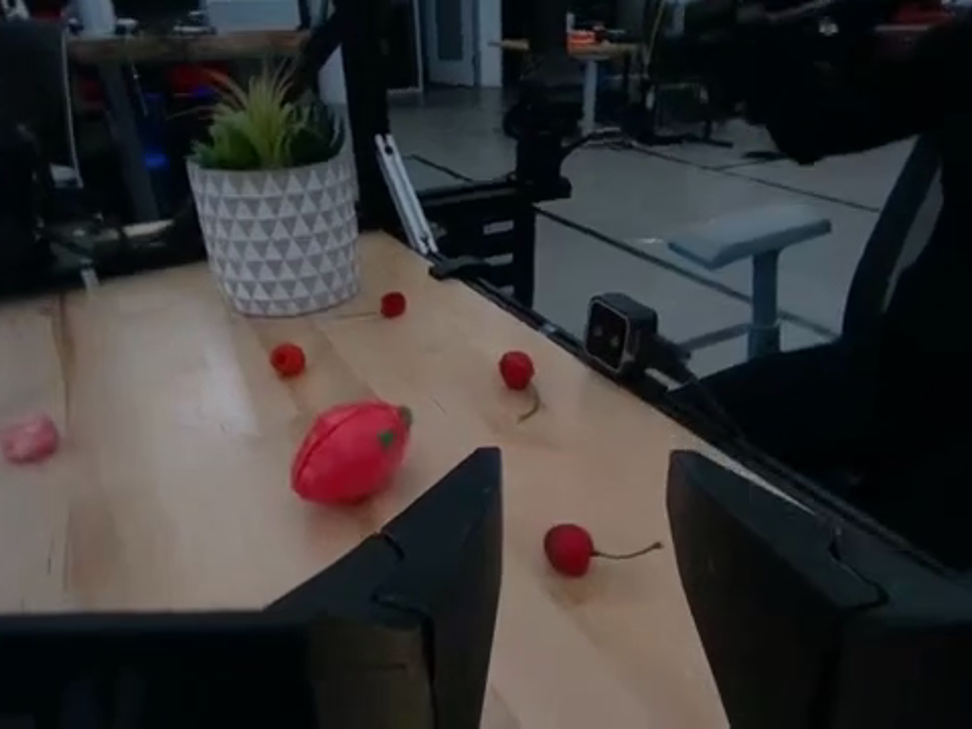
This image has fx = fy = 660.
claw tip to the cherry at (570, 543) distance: 0.212 m
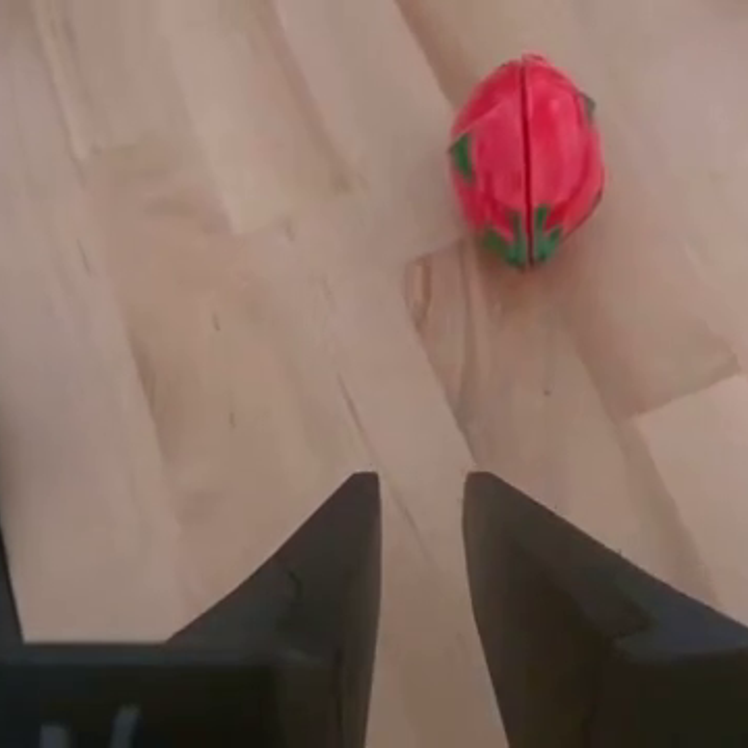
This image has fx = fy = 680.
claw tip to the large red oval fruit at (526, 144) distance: 0.127 m
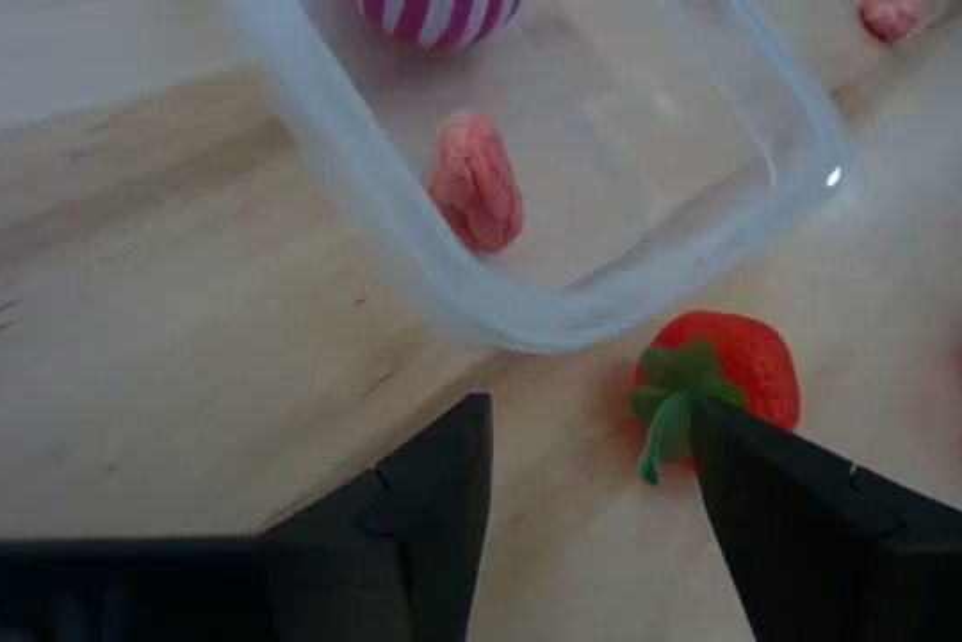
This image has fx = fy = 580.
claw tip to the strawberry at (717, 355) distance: 0.035 m
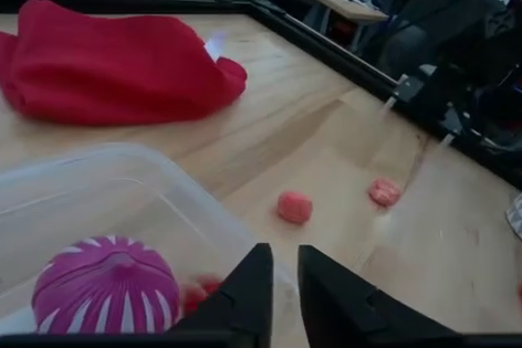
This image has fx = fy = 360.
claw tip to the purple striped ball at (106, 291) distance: 0.068 m
